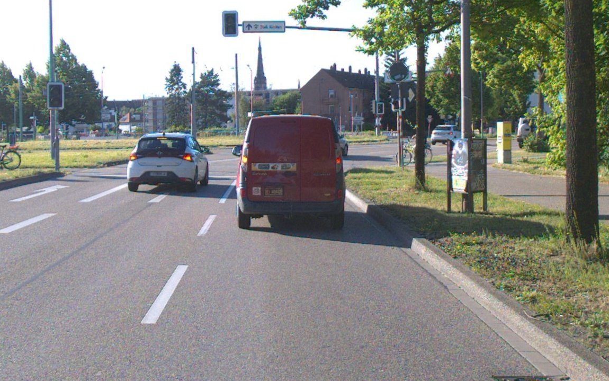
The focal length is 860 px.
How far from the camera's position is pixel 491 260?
30.9 ft

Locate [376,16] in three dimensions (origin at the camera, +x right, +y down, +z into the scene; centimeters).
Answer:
(181, -413, 2121)

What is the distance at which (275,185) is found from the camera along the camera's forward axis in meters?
13.0

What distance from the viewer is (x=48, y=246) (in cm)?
1141

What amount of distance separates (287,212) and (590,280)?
5.65 meters

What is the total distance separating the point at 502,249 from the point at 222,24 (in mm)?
25455

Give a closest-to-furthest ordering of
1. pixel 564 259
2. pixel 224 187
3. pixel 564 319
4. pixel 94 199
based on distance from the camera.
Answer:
pixel 564 319
pixel 564 259
pixel 94 199
pixel 224 187

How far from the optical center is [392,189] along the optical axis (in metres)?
19.5

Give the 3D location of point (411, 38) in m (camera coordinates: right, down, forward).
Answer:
(2.48, -3.36, 19.81)

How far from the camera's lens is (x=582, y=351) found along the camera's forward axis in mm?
5816

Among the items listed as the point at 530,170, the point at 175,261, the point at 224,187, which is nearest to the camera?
the point at 175,261

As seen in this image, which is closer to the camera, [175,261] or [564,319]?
[564,319]

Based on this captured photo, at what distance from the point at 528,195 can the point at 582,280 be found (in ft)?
32.2

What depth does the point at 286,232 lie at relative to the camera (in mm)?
13225

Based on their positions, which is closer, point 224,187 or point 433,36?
point 433,36

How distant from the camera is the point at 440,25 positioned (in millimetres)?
21457

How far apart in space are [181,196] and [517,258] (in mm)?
12046

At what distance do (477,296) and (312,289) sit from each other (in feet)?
5.26

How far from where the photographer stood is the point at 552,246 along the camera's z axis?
965 centimetres

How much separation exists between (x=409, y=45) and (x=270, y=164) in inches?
309

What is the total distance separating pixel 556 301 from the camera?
709cm

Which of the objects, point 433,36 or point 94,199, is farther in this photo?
point 433,36

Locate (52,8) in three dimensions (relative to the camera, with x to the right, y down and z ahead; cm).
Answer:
(-1112, -766, 3720)
